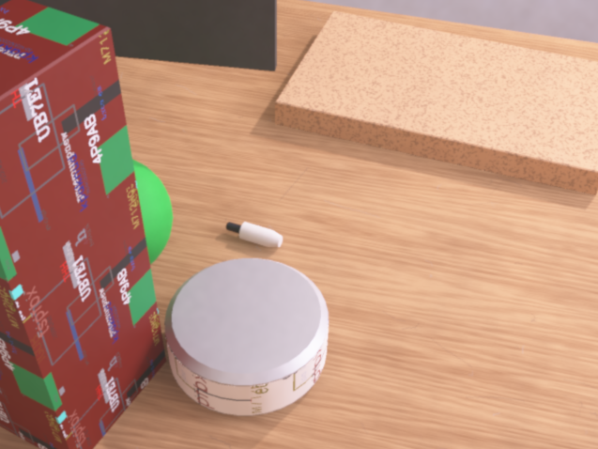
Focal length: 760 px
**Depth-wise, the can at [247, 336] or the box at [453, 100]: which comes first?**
can

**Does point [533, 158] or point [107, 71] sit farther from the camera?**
point [533, 158]

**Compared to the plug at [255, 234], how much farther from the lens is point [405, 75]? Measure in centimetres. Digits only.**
11.5

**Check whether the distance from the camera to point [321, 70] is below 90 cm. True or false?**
True

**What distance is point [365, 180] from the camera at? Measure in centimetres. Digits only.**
52.8

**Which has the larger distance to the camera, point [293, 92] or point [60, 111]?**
point [293, 92]

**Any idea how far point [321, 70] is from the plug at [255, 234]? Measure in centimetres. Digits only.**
17.7

